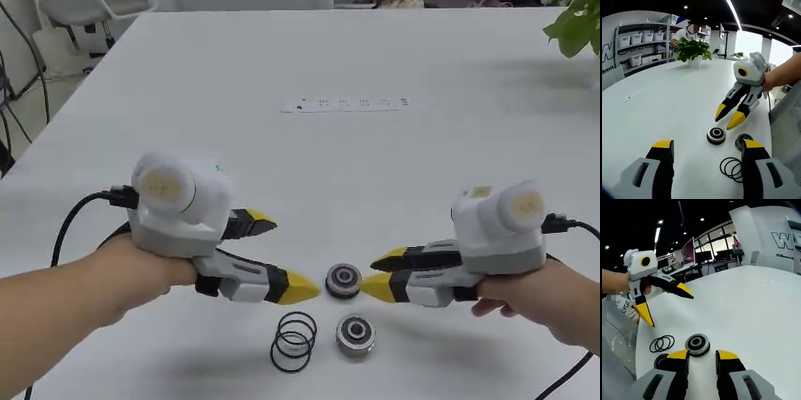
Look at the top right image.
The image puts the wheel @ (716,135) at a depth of 17.5 cm.
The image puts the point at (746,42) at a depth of 373.0 cm.
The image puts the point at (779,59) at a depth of 301.7 cm.
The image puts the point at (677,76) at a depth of 58.5 cm.
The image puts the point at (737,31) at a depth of 366.7 cm.
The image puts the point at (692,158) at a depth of 14.8 cm.
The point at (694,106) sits 30.0 cm from the camera.
